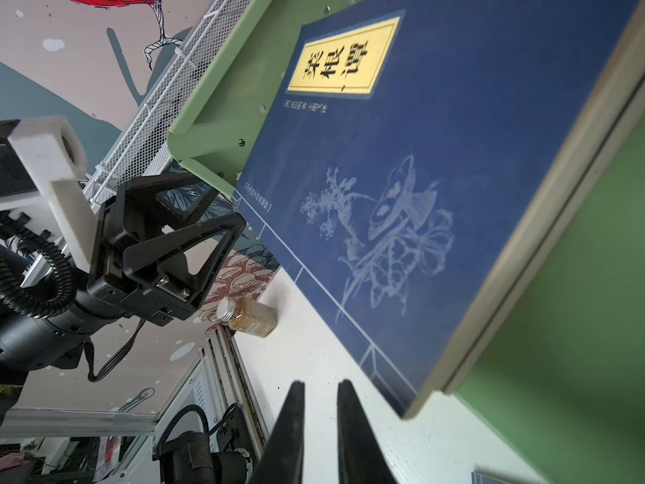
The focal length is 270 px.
> Can you tell me whether the spot at [561, 327] or the spot at [308, 404] is closer to the camera? Use a full sentence.
Of the spot at [561, 327] and the spot at [308, 404], the camera is closer to the spot at [561, 327].
> How far away from the viewer does the spot at [496, 291] sit? Use a full sentence.
The camera sees the spot at [496, 291] at a depth of 0.075 m.
> Work out how far the spot at [17, 340] is from the spot at [561, 327]. Use a full sentence.
The straight-line distance between the spot at [17, 340] and the spot at [561, 327] is 0.326 m.
